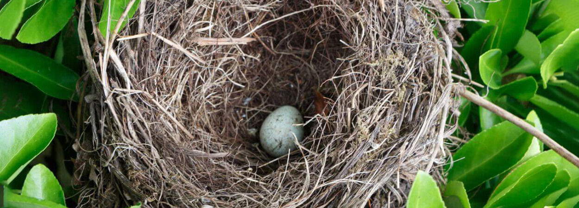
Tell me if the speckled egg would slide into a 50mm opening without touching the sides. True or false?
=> true
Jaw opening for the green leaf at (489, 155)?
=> roughly 22mm
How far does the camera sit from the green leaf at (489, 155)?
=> roughly 344mm
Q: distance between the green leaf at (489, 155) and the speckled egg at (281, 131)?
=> roughly 107mm
